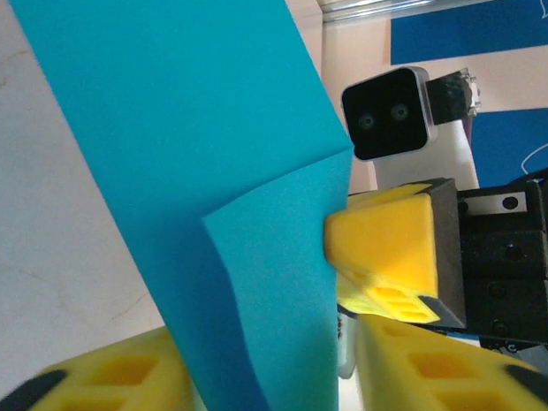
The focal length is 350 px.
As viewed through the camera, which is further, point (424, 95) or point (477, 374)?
point (424, 95)

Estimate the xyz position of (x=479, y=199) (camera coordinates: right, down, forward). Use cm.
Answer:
(9.5, -0.3, 15.8)

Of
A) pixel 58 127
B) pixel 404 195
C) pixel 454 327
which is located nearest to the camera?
pixel 404 195

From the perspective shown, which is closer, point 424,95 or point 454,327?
point 454,327

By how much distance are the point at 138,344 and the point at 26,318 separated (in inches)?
5.81

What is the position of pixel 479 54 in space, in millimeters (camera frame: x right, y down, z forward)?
(381, -280, 632)

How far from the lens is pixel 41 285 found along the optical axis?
0.19 meters

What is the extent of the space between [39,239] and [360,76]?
2.203ft

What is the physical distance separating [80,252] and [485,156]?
0.66 metres

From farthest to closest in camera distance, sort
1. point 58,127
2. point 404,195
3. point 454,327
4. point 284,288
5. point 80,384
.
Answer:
point 58,127 → point 454,327 → point 404,195 → point 284,288 → point 80,384

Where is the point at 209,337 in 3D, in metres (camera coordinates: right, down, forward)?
(-0.013, 0.027, 0.071)

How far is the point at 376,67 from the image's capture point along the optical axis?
70.0 cm

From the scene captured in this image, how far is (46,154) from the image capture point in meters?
0.19

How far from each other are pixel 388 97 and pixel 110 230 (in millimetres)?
188

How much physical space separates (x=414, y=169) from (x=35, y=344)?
22.3 cm

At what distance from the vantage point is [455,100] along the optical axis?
0.17m

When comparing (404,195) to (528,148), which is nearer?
(404,195)

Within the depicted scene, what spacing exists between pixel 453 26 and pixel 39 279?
2.497 ft

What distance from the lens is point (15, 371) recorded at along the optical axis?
0.17 m

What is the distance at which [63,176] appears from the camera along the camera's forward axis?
0.20 metres

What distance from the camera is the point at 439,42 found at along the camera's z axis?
0.66 metres

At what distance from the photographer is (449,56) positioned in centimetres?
65.1

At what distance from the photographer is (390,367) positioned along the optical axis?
0.06 metres
